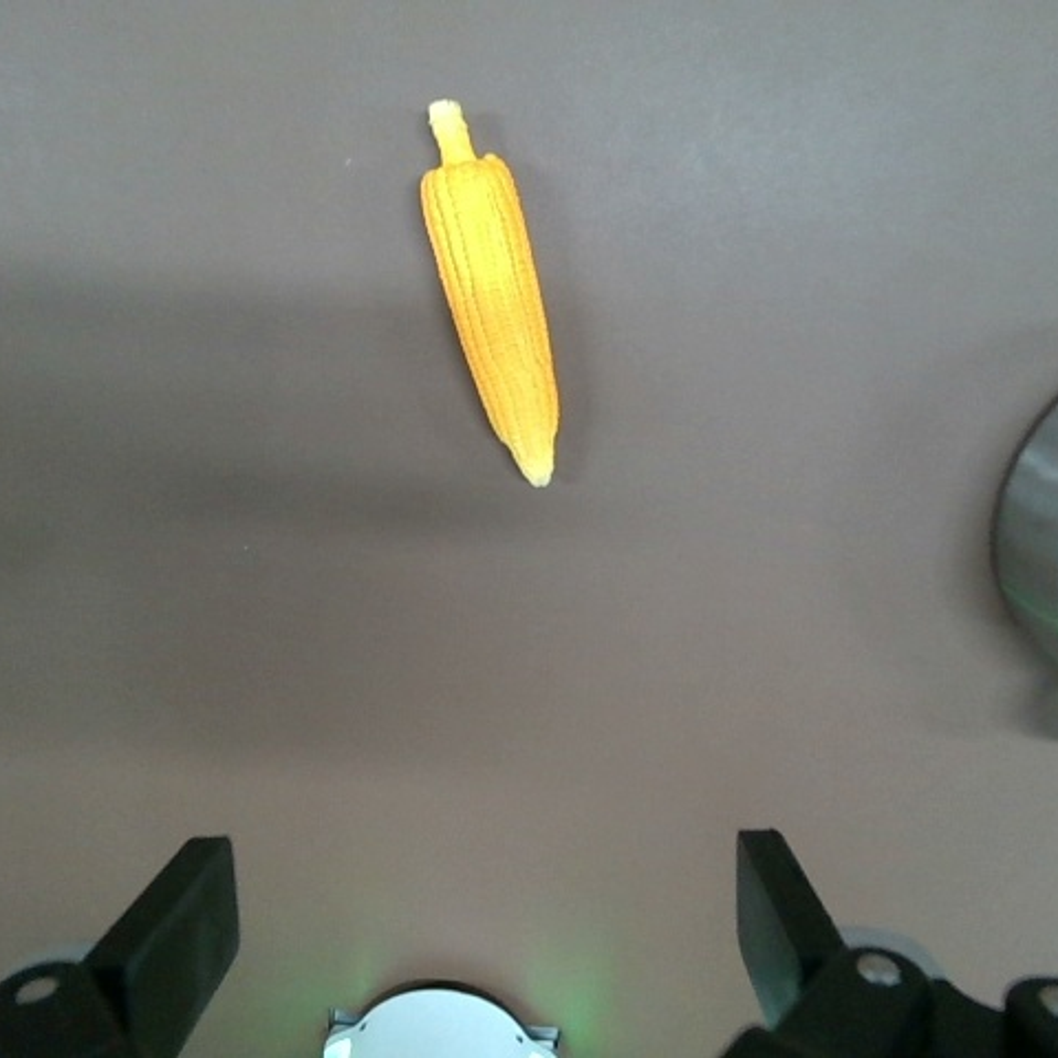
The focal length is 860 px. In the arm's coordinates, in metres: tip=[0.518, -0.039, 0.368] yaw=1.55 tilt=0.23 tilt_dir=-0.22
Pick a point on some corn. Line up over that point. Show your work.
Corn: at (474, 219)
Spot straight below the gripper: (547, 436)
Error right in the image ≈ -0.035 m
Error up in the image ≈ 0.117 m
Image right, in the arm's axes = (cos(yaw), sin(yaw)) = (cos(1.55), sin(1.55)) = (0.021, 1.000)
Image up, in the arm's axes = (-sin(yaw), cos(yaw)) = (-1.000, 0.021)
Move = error right × image right + error up × image up = -0.035 × (0.021, 1.000) + 0.117 × (-1.000, 0.021) = (-0.118, -0.033) m
Target = tip + move = (0.518, -0.039) + (-0.118, -0.033) = (0.400, -0.072) m
Length of the move = √((-0.118)² + (-0.033)²) = 0.123 m
Lined up before the move (within 0.02 m)? 0.123 ≥ 0.02, so no
